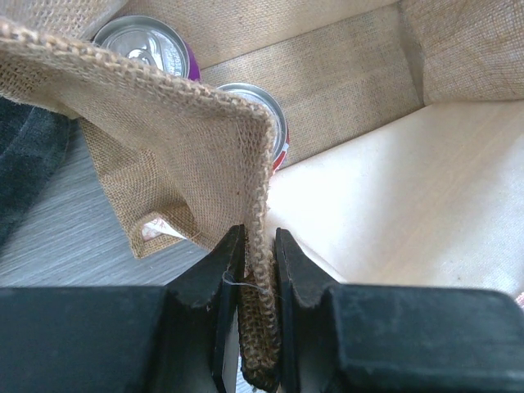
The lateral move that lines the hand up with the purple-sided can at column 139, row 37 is 7 cm to the left.
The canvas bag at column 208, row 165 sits 15 cm from the camera.
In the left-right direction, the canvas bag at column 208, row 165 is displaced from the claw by 2 cm to the left.
